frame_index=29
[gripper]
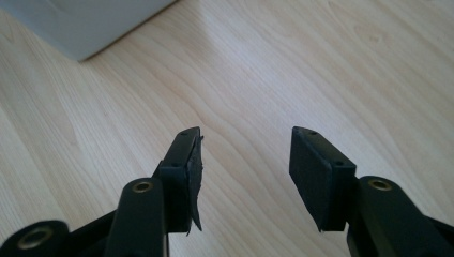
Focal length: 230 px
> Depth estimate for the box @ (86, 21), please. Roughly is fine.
21cm
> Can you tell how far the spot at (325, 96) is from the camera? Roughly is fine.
22cm
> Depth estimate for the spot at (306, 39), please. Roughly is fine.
24cm
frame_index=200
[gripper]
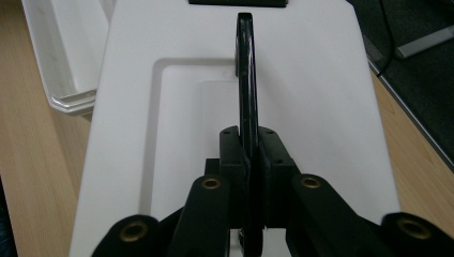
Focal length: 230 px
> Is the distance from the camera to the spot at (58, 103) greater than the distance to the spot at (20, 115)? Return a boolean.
False
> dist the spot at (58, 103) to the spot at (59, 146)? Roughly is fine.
10cm
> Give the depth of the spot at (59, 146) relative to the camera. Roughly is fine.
34cm
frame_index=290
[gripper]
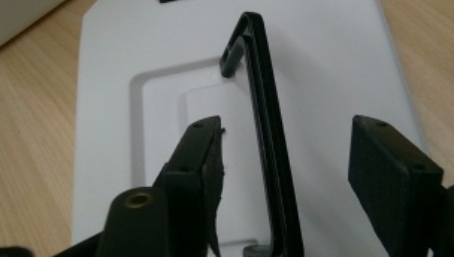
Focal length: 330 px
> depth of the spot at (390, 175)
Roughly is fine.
7cm
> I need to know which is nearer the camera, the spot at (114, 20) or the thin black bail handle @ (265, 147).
The thin black bail handle @ (265, 147)
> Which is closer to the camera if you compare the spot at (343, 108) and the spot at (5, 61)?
The spot at (343, 108)
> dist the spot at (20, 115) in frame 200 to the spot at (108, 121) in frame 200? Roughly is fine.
32cm
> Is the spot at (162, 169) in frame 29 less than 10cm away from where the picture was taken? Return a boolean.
True
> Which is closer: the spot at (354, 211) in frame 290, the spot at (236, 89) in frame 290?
The spot at (354, 211) in frame 290
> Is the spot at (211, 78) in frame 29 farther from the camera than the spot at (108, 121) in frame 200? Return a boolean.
True
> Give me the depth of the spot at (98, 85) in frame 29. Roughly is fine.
23cm
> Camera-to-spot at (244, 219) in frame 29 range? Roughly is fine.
19cm
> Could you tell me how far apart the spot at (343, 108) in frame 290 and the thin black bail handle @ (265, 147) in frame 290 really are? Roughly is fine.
6cm
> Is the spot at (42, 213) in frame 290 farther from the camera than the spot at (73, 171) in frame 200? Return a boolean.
False
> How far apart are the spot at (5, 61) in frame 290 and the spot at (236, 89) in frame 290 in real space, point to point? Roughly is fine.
18cm
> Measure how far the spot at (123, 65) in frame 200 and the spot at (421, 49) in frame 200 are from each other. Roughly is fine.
156cm
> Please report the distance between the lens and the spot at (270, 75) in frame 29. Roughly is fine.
23cm
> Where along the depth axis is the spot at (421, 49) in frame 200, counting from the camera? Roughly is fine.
121cm
